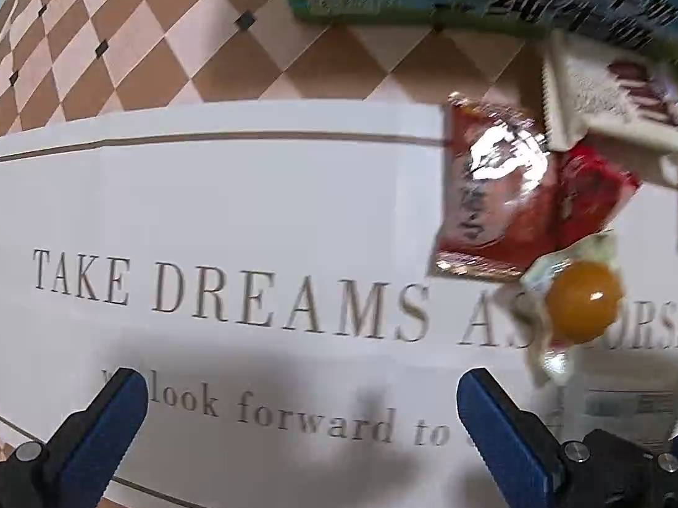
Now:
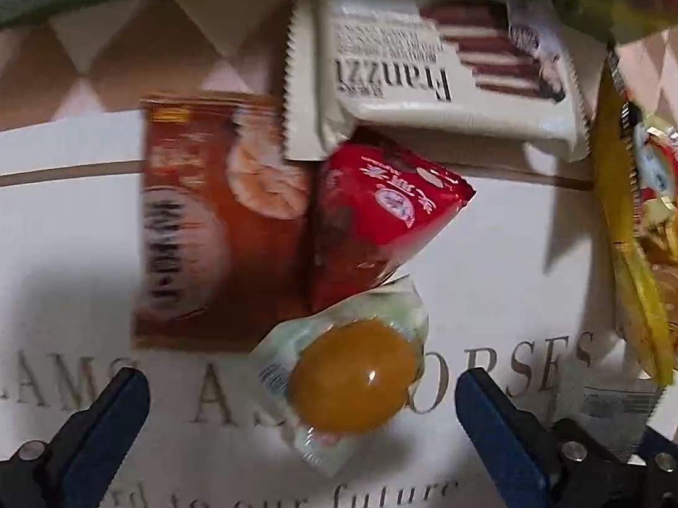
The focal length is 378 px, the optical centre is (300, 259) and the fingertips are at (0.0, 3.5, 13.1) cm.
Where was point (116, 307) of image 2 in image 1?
[418, 241]
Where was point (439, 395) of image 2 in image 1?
[620, 336]
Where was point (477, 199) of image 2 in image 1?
[640, 190]
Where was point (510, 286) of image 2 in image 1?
[659, 258]
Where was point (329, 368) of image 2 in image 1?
[573, 286]
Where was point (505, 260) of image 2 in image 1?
[655, 239]
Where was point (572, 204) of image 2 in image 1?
out of view
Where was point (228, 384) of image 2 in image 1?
[493, 311]
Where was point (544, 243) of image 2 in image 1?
[675, 231]
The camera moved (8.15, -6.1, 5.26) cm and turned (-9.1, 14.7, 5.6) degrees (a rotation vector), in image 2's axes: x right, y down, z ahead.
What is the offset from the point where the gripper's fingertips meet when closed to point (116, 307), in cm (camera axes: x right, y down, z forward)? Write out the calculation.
In image 1: (418, 241)
Lens distortion: too large to triangulate
Depth by eye ~ 13.7 cm
Right of the camera ~ -7.3 cm
Down from the camera ~ 1.9 cm
From the fingertips = (right, down, depth) - fingertips = (-7.3, 1.9, 13.7) - (0.0, 3.5, 13.1) = (-7.3, -1.6, 0.6) cm
Between the fingers? no
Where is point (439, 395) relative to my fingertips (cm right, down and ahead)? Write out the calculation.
In image 1: (620, 336)
Lens distortion: large, but it mostly cancels out here
Corrected for the turn = (620, 336) rotated by (9.1, -14.7, -5.6) degrees = (480, 246)
Shift in y = 246 - 395 = -149 px
Pixels from centre = 246 - 259 = -13 px
Depth = (focal length * move down - pixels from centre * move ahead) / shift = (378 * (-6.1) - (-13) * 5.26) / (-149) = (-2305.8 - (-68.38)) / (-149) = -2237.42 / (-149) = 15.0 cm
Right of the camera ~ 6.1 cm
Down from the camera ~ 5.9 cm
From the fingertips = (right, down, depth) - fingertips = (6.1, 5.9, 15.0) - (0.0, 3.5, 13.1) = (6.1, 2.4, 1.9) cm
Between the fingers? no
